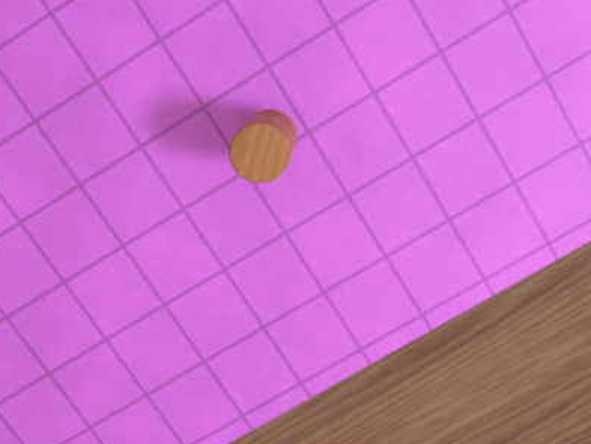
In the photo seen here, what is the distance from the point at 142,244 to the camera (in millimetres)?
471

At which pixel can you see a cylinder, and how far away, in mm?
(263, 147), 384 mm

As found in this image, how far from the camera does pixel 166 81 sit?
44.5cm

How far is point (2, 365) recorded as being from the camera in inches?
19.55

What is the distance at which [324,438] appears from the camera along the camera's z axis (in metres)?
1.466

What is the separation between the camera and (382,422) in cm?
145.0

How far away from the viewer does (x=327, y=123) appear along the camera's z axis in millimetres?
446

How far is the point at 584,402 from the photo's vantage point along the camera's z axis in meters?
1.417

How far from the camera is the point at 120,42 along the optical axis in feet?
1.447
